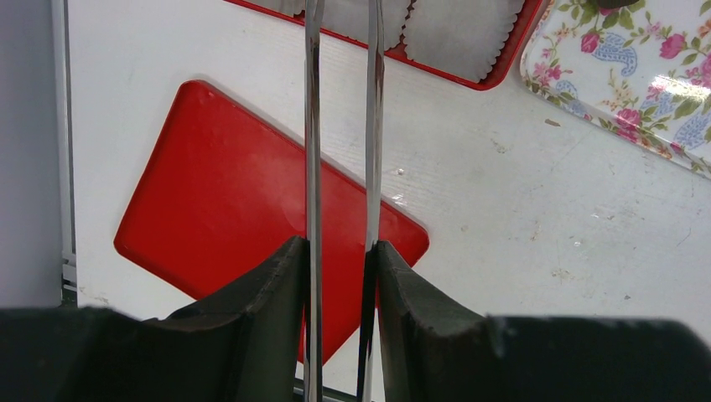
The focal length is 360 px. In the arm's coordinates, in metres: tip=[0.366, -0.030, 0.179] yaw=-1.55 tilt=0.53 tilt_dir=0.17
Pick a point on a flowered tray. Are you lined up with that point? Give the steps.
Flowered tray: pixel (615, 63)
Spot straight below the gripper: (367, 154)
Offset right in the picture ≈ 0.179 m
Offset up in the picture ≈ 0.072 m
Picture right, in the arm's axes = (cos(yaw), sin(yaw)) = (cos(-1.55), sin(-1.55)) = (0.021, -1.000)
Picture up, in the arm's axes = (-sin(yaw), cos(yaw)) = (1.000, 0.021)
Move = offset right × picture right + offset up × picture up = 0.179 × (0.021, -1.000) + 0.072 × (1.000, 0.021) = (0.076, -0.177) m
New position = tip + move = (0.366, -0.030) + (0.076, -0.177) = (0.442, -0.207) m
Length of the move = √(0.076² + (-0.177)²) = 0.193 m
Lined up (within 0.02 m)? 0.193 ≥ 0.02, so no
